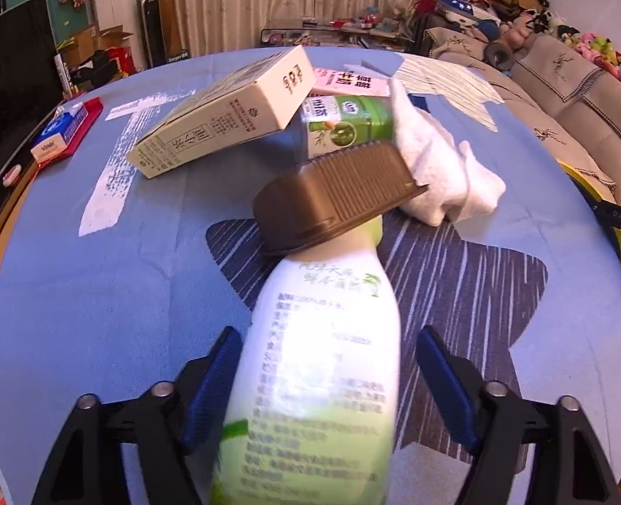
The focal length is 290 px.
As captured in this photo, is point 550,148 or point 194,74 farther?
point 550,148

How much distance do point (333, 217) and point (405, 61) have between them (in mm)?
353

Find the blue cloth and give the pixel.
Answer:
[96, 303]

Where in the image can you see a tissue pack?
(64, 131)

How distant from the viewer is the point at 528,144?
10.09 inches

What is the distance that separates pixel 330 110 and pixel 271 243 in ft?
0.31

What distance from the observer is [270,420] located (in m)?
0.06

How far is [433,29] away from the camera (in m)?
1.49

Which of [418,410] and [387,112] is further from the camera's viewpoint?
[387,112]

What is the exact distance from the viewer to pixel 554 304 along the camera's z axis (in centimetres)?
14.3

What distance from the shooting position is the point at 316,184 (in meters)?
0.10

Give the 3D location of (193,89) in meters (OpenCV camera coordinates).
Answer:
(-0.137, -0.189, 0.270)

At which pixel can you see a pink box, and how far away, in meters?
[351, 82], 0.205 meters

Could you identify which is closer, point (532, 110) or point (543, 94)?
point (532, 110)

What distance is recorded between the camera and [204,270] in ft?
0.48

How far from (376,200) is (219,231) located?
0.321 ft

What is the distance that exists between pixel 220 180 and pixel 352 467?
0.597ft

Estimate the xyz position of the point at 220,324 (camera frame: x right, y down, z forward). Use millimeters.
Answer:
(-44, 35, 131)

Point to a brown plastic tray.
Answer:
(337, 196)

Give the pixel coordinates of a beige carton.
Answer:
(221, 112)

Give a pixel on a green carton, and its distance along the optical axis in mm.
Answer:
(351, 122), 154 mm

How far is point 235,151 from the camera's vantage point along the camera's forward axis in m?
0.20

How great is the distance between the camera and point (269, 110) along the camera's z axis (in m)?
0.13
